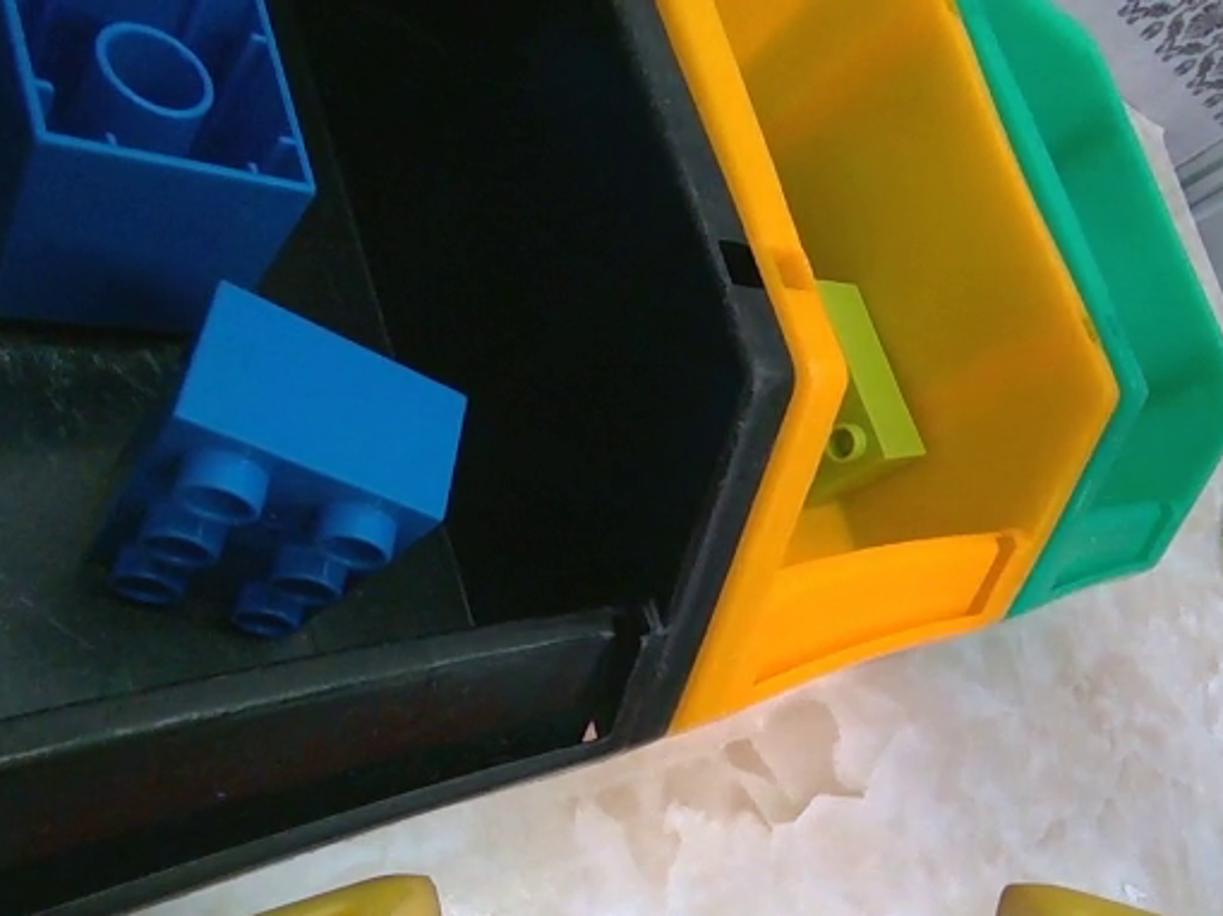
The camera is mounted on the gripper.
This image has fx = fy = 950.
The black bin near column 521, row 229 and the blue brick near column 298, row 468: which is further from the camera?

It would be the black bin.

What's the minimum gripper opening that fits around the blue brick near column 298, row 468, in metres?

Maybe 0.032 metres.

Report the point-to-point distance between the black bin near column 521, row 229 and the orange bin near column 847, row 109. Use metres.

approx 0.132 metres

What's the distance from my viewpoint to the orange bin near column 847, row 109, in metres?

Maybe 0.242 metres.

